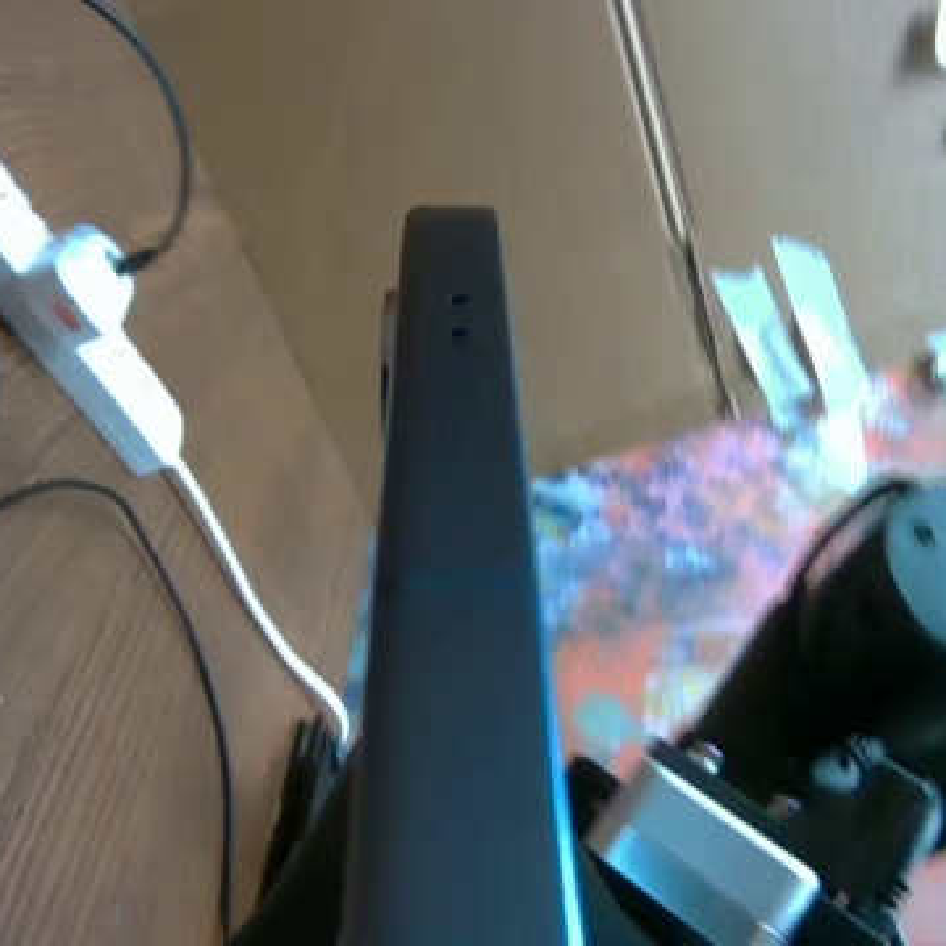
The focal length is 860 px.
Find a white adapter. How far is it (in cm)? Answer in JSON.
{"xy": [45, 277], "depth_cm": 43.9}
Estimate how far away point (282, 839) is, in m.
0.068
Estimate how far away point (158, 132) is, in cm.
76.9
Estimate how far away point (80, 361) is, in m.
0.482
